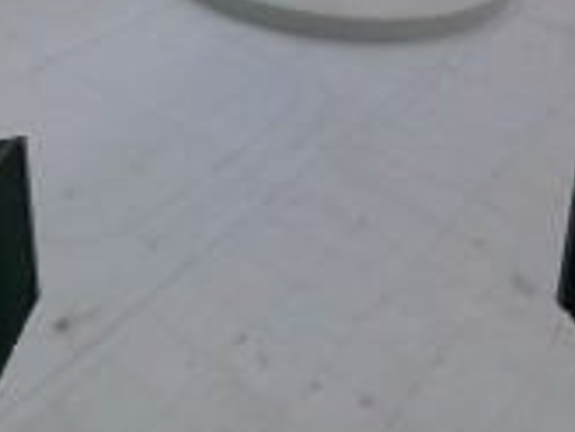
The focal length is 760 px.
The photo places the spot at [217, 1] at a depth of 37 cm.
Out of the spot at [426, 134] and the spot at [193, 256], closest to the camera is the spot at [193, 256].
Relative to the camera, the spot at [538, 71] sits at a depth of 36 cm.
Of the spot at [210, 168] and the spot at [113, 353], the shallower in depth is the spot at [113, 353].
The scene depth at the spot at [378, 367] is 23 cm.
